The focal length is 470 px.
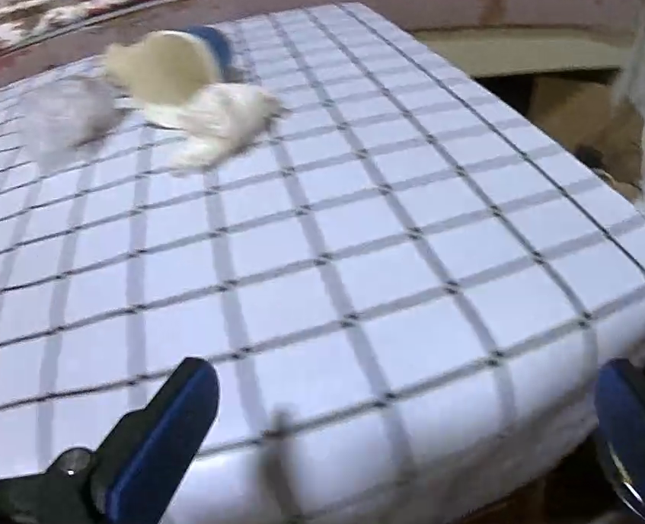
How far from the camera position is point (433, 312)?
186 mm

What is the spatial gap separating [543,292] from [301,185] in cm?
14.1

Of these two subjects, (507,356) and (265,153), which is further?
(265,153)

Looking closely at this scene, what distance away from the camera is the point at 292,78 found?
37.0 centimetres

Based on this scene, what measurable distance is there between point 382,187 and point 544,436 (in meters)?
0.168

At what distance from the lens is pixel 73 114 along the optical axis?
29.6cm

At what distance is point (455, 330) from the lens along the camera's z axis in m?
0.178

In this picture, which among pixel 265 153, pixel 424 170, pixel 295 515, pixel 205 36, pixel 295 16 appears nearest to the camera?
pixel 295 515

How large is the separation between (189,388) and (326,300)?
0.336 feet

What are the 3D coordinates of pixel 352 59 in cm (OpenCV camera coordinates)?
(2.3, -18.0, 38.9)

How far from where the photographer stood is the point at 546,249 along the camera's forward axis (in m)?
0.202

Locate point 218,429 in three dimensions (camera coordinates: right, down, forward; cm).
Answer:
(-3.9, 6.0, 15.9)

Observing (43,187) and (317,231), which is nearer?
(317,231)

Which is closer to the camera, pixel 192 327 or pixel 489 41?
pixel 192 327

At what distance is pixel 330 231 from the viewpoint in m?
0.229

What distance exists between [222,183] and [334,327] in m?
0.126

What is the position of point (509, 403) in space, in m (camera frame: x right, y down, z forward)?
(0.071, 0.056, 0.166)

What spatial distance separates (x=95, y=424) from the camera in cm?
16.3

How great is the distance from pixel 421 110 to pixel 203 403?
0.265 m

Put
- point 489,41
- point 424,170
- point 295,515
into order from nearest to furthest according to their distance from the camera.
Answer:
point 295,515 → point 424,170 → point 489,41

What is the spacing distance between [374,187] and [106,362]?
0.163m

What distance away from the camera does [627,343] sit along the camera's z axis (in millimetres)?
178

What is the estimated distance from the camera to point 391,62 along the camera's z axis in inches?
15.01
